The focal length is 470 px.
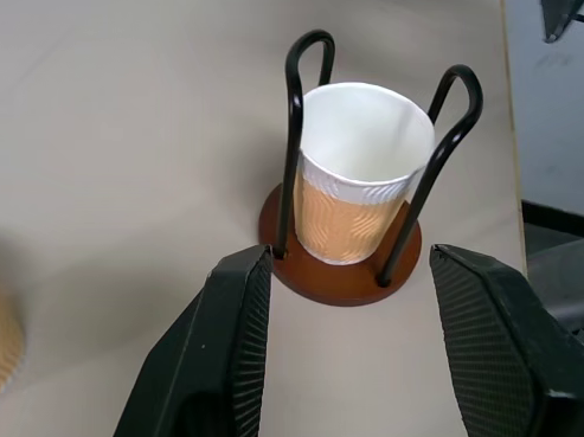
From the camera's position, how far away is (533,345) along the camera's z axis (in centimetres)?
6.3

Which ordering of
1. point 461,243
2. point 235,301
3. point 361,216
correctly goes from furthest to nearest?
point 461,243
point 361,216
point 235,301

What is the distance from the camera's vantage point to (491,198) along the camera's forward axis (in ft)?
1.106

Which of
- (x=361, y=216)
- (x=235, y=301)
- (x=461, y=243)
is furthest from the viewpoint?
(x=461, y=243)

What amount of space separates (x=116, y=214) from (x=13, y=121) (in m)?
0.123

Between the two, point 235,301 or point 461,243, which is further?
point 461,243

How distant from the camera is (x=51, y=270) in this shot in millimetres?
280

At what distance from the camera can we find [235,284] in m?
0.077

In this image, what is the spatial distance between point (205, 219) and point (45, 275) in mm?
100

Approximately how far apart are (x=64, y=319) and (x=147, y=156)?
0.126 m

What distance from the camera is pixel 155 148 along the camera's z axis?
0.340 m

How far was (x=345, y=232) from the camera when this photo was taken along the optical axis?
0.812ft

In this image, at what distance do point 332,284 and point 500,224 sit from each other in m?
0.137

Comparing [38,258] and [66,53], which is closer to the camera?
[38,258]

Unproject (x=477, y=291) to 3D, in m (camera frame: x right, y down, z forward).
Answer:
(0.031, 0.012, 0.077)

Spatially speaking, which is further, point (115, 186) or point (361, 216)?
point (115, 186)

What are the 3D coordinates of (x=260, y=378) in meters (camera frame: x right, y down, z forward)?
(-0.005, 0.027, 0.078)

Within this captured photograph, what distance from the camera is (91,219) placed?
303mm

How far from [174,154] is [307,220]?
13.1 centimetres

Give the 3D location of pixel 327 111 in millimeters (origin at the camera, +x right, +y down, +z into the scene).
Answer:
(19, -56, 247)

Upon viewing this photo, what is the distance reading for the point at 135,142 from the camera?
1.123 ft

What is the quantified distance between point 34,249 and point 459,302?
10.85 inches

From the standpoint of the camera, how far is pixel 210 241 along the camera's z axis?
30.0 cm
